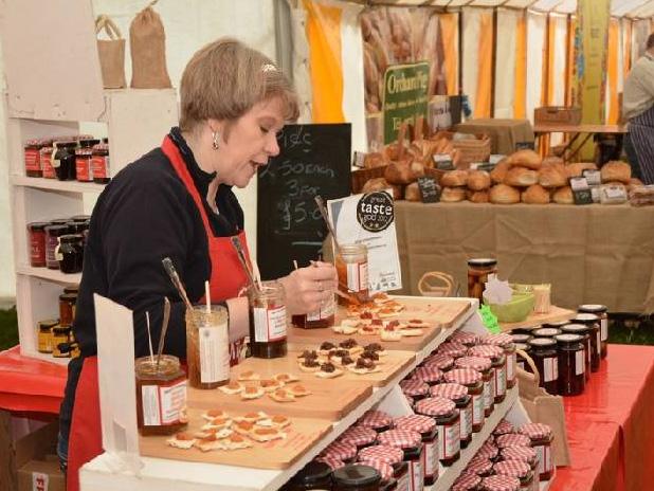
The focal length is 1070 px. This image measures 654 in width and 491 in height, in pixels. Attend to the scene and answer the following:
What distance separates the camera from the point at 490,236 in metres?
6.87

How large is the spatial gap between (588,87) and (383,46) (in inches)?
189

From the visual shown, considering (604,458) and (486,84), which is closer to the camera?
(604,458)

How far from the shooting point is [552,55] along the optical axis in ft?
54.5

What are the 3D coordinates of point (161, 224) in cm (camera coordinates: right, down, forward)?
(-34, -4, 220)

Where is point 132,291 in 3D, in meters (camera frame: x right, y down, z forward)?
(-0.39, 0.09, 2.14)

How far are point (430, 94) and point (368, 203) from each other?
8.44 meters

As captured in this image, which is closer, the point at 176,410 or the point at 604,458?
the point at 176,410

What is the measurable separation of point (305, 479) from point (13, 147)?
2.39m

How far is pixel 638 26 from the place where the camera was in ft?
71.5

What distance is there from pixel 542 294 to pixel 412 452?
2.24 m

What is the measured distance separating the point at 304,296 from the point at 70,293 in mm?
1774

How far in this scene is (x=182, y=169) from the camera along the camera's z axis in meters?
2.37

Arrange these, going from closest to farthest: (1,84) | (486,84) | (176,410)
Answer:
(176,410)
(1,84)
(486,84)

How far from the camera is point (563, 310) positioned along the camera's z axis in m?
4.33

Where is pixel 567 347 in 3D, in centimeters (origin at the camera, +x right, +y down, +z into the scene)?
(86, 36, 378)

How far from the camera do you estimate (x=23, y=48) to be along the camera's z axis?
3.77 meters

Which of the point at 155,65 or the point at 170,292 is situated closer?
the point at 170,292

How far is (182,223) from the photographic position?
89.4 inches

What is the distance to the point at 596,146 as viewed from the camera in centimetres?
1406

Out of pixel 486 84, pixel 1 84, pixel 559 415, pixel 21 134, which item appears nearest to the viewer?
pixel 559 415

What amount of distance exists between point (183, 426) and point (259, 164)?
2.43 feet

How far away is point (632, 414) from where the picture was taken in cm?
368
